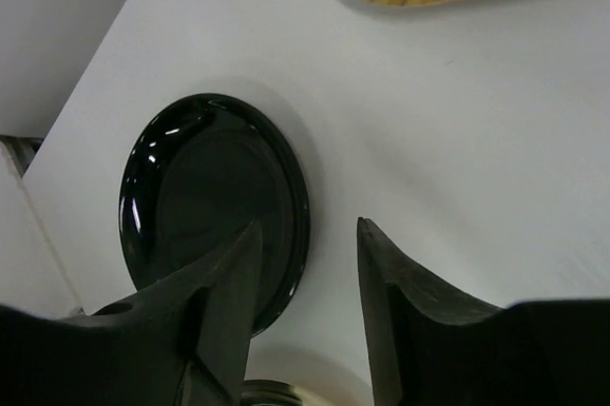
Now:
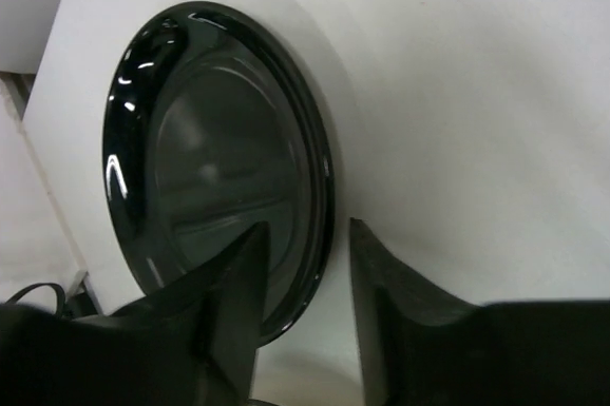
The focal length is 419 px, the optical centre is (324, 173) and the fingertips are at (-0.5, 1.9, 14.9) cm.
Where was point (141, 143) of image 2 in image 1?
[157, 188]
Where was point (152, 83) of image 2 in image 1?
[174, 144]
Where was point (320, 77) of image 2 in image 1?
[297, 143]
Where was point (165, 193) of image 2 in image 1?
[174, 232]
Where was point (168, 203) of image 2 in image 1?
[175, 238]
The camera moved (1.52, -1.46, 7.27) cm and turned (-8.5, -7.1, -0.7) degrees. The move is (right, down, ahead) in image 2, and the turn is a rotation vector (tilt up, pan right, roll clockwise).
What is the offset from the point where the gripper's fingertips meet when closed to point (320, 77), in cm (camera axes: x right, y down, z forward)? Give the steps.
In image 1: (297, 143)
Lens distortion: small
Corrected for the turn = (297, 143) rotated by (8.5, 7.1, 0.7) degrees = (350, 79)
Parallax in x = 350 - 320 = 30 px
Pixels from centre = 350 - 324 = 26 px
Depth = (focal length * move right - pixels from centre * move ahead) / parallax = (419 * 1.52 - 26 * 7.27) / 30 = (636.88 - 189.02) / 30 = 447.86 / 30 = 14.9 cm
Right of the camera = (x - centre x) * depth / focal length = (320 - 324) * 14.9 / 419 = -0.1 cm
Down from the camera = (y - centre y) * depth / focal length = (77 - 173) * 14.9 / 419 = -3.4 cm
From the fingertips = (right, down, depth) - fingertips = (-0.1, -3.4, 14.9) - (-0.5, 1.9, 14.9) = (0.4, -5.3, 0.0) cm
Would closing now pinch that exact spot? no
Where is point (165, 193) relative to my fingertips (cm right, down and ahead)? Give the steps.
In image 1: (174, 232)
Lens distortion: small
Corrected for the turn = (174, 232) rotated by (8.5, 7.1, 0.7) degrees = (231, 167)
Parallax in x = 231 - 165 = 66 px
Pixels from centre = 231 - 324 = -93 px
Depth = (focal length * move right - pixels from centre * move ahead) / parallax = (419 * 1.52 - (-93) * 7.27) / 66 = (636.88 - (-676.11)) / 66 = 1312.99 / 66 = 19.9 cm
Right of the camera = (x - centre x) * depth / focal length = (165 - 324) * 19.9 / 419 = -7.6 cm
Down from the camera = (y - centre y) * depth / focal length = (193 - 173) * 19.9 / 419 = 0.9 cm
From the fingertips = (right, down, depth) - fingertips = (-7.6, 0.9, 19.9) - (-0.5, 1.9, 14.9) = (-7.1, -1.0, 5.0) cm
Would closing now pinch that exact spot? no
